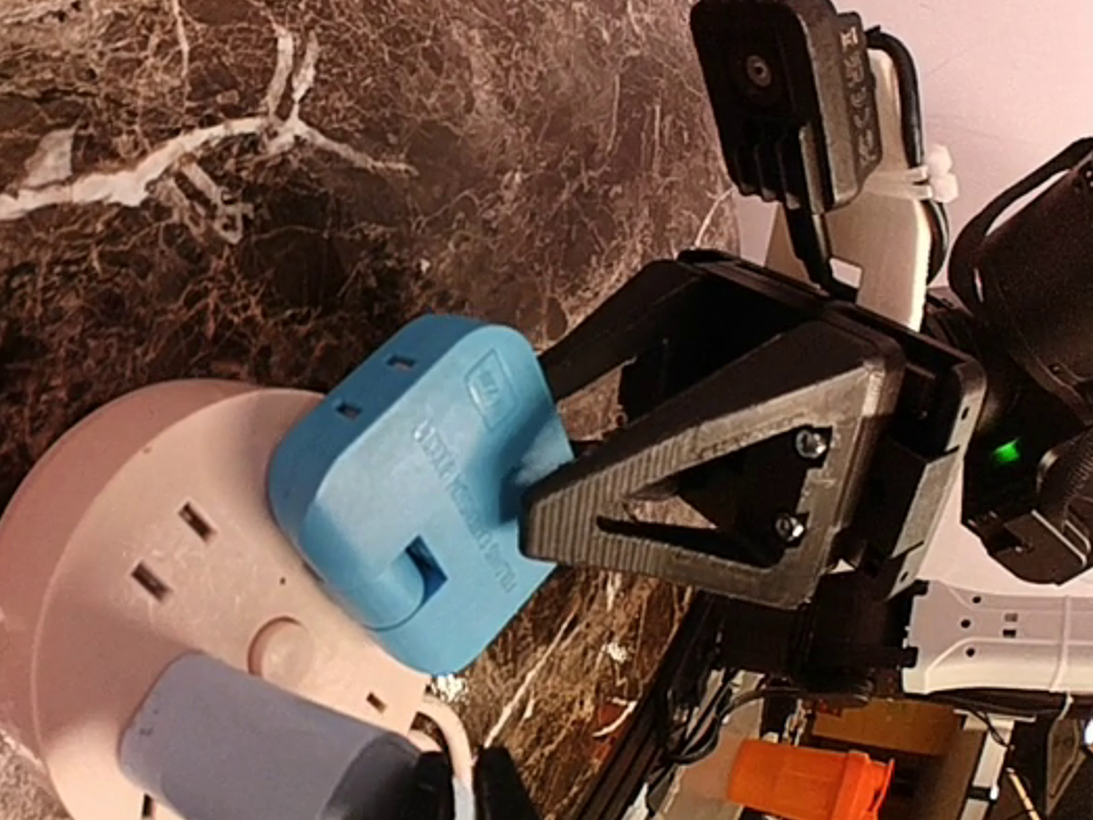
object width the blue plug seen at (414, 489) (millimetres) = 58
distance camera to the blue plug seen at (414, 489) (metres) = 0.125
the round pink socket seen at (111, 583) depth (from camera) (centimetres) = 9.8
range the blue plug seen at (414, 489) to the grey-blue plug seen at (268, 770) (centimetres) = 5.5
